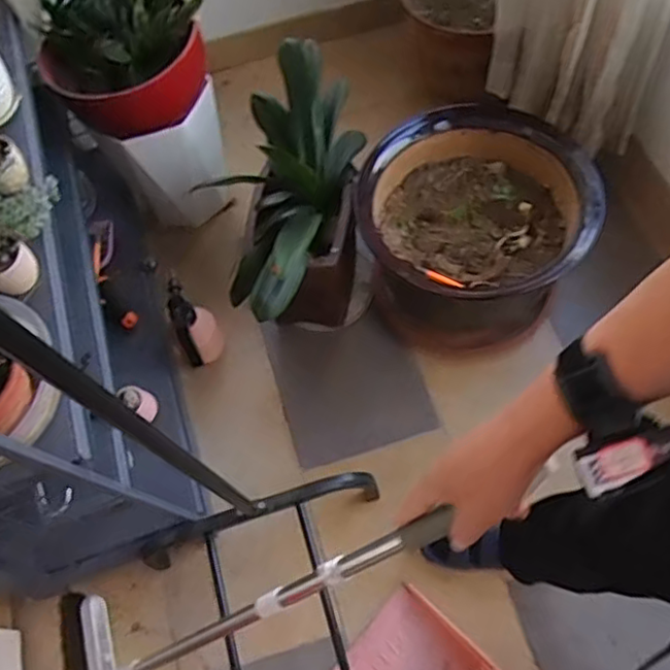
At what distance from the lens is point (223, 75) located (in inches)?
67.87

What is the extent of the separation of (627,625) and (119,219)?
126.7cm

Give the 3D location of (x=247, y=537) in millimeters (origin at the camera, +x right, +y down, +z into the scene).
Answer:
(-161, 373, 1196)

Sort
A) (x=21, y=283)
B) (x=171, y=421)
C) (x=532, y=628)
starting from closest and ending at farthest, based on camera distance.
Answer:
(x=21, y=283) → (x=532, y=628) → (x=171, y=421)

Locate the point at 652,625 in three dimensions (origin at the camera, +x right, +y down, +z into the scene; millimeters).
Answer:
(538, 491, 1098)

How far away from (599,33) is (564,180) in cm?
26.2

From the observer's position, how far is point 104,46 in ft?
3.697

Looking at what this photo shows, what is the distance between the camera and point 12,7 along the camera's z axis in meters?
1.161

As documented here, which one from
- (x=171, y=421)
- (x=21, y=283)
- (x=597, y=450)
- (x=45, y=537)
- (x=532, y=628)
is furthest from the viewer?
(x=171, y=421)

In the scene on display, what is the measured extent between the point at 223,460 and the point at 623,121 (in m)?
1.090

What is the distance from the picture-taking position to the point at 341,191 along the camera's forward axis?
4.130 feet

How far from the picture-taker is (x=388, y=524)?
1.226 metres

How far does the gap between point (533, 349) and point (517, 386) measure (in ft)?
0.269

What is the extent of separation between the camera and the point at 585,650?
1.102m

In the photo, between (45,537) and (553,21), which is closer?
(45,537)

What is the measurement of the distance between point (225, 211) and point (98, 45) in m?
0.487

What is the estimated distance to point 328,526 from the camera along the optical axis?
48.22 inches

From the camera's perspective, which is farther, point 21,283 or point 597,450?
point 21,283

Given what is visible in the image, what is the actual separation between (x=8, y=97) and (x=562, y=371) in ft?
3.180

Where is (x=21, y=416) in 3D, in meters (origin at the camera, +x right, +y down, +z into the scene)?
(-0.384, 0.100, 0.793)

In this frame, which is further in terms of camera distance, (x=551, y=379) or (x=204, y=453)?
(x=204, y=453)

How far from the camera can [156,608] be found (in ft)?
3.886

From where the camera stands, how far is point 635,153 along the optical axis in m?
1.429
